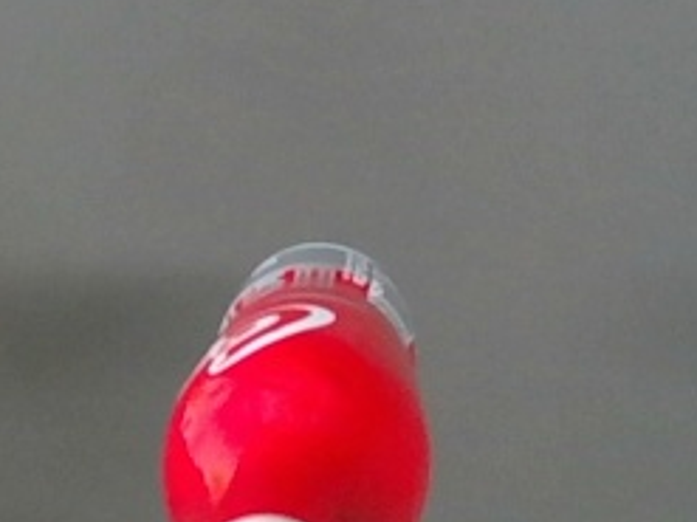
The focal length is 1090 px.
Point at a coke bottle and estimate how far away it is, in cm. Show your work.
Location: (297, 452)
Opposite edges: (168, 505), (419, 516)
Apparent size = √((419 − 168)² + (516 − 505)²) = 251 px
Actual size ≈ 4.4 cm
Distance from the camera = focal length × actual size / apparent size = 1090 × 4.4 / 251 = 19.1 cm
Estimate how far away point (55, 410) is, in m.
0.59
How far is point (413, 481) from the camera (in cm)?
19.5
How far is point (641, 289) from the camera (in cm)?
56.2
